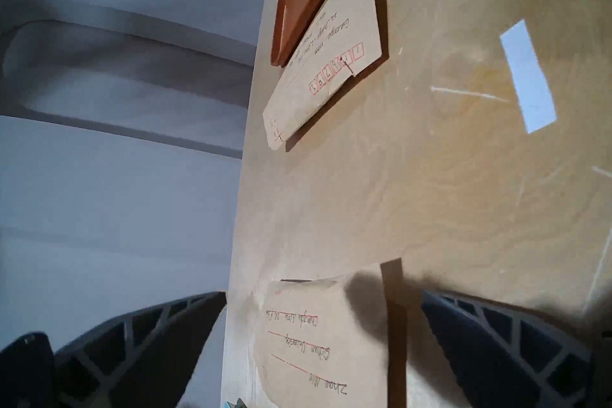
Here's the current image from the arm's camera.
**How much jaw opening does the small white tape strip at (532,89) require? Roughly is fine.**
around 10 mm

